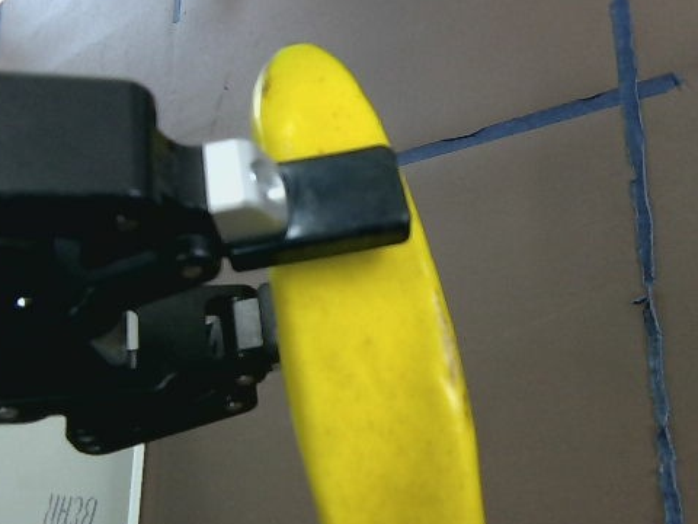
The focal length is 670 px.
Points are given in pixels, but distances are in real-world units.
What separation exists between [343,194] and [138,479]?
1.531 ft

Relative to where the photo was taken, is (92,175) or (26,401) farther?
(26,401)

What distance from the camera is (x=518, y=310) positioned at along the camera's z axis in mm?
369

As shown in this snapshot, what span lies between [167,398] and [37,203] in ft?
0.312

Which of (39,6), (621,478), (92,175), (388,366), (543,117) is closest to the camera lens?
(92,175)

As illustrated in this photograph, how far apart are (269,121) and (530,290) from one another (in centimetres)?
24.9

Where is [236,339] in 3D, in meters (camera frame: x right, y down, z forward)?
(-0.033, 0.022, 0.194)

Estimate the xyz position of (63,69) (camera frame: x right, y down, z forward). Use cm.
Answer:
(-32.7, -22.1, 77.2)

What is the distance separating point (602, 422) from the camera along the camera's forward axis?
1.082 feet

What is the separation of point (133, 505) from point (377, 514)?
0.461 meters

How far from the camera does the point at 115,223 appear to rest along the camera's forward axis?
12.0 cm

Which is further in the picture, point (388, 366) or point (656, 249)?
point (656, 249)

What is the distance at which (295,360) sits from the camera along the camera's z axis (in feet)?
0.443

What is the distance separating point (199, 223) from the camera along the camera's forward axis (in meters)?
0.127

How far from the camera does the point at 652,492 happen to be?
1.016 ft

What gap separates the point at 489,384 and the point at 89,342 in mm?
260

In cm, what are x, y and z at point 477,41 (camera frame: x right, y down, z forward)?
(8.1, -13.9, 42.3)

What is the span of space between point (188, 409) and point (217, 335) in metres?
0.025

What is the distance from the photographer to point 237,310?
198 mm

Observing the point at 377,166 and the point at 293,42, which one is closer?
the point at 377,166

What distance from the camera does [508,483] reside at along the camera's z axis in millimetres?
352

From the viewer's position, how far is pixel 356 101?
15.7 centimetres

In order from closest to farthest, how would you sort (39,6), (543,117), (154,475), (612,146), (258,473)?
1. (612,146)
2. (543,117)
3. (258,473)
4. (154,475)
5. (39,6)
